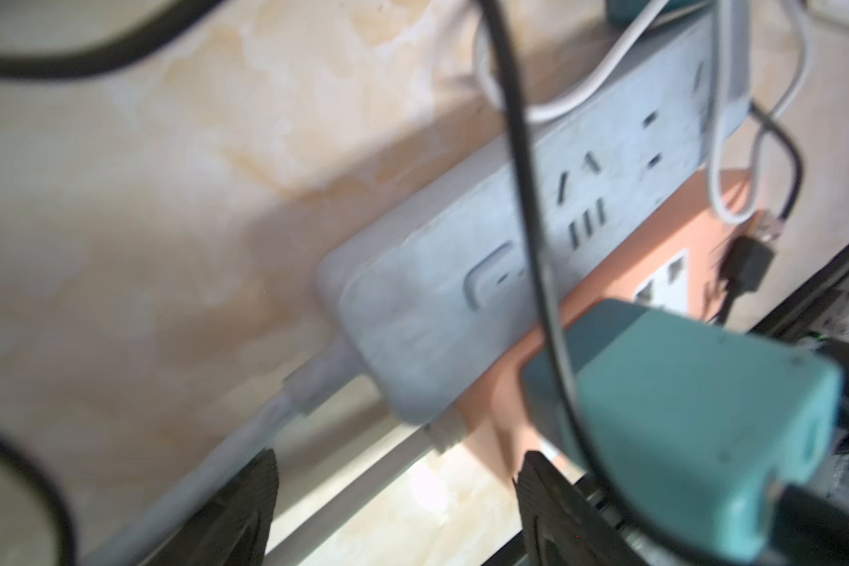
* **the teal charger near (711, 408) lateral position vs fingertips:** Right: 65 millimeters
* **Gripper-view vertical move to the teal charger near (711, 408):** Up
